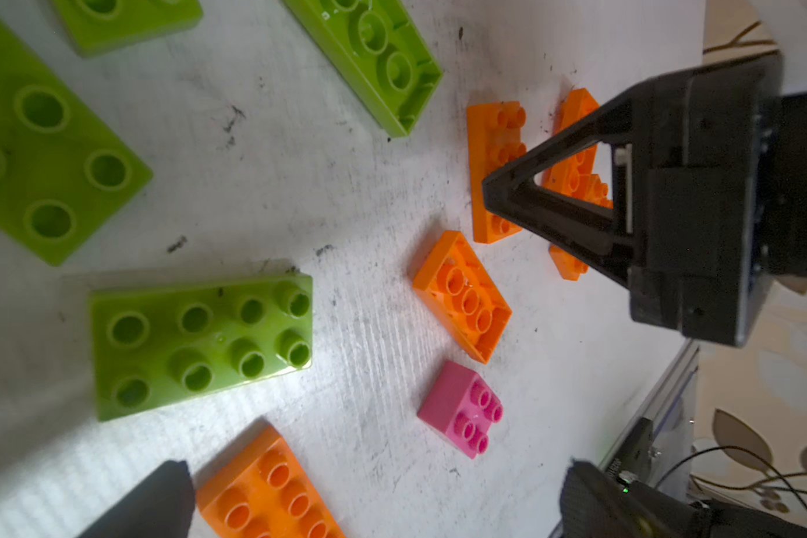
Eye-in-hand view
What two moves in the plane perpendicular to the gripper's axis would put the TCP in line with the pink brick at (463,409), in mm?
right: 41, then down: 53
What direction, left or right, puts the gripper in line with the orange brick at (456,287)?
right
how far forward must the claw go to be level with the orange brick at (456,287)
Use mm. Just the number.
95
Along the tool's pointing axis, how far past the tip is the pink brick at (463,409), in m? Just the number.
0.072
